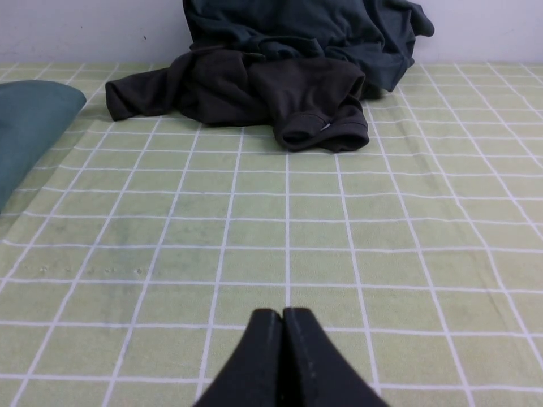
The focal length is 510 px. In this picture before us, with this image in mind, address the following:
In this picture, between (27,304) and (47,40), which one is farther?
(47,40)

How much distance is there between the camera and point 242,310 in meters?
0.325

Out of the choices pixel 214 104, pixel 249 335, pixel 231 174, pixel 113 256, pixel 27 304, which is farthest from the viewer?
pixel 214 104

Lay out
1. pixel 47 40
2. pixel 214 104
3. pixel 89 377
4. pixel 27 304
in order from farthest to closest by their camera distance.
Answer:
pixel 47 40 > pixel 214 104 > pixel 27 304 > pixel 89 377

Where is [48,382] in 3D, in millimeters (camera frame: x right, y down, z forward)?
(-121, 98, 277)

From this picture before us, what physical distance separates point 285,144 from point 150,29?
343 mm

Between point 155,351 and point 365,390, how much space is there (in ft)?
0.778

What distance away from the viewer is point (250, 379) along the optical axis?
8.3 centimetres

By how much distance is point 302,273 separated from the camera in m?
0.356

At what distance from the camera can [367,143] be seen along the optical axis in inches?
20.12

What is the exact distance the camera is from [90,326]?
312mm

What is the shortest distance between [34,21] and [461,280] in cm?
66.6

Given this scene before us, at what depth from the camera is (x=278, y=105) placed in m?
0.525

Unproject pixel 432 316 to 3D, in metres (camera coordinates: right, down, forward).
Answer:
(0.101, 0.071, 0.322)

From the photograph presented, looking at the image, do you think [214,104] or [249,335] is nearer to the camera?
[249,335]

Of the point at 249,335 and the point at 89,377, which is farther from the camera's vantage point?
the point at 89,377

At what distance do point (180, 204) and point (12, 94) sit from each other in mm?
212

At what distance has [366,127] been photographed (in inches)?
20.32

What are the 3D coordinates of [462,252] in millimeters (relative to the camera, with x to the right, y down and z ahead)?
(140, 36, 377)

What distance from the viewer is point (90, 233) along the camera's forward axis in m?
0.394

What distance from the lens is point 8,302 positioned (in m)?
0.329

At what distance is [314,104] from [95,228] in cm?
25.0

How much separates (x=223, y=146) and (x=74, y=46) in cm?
36.3
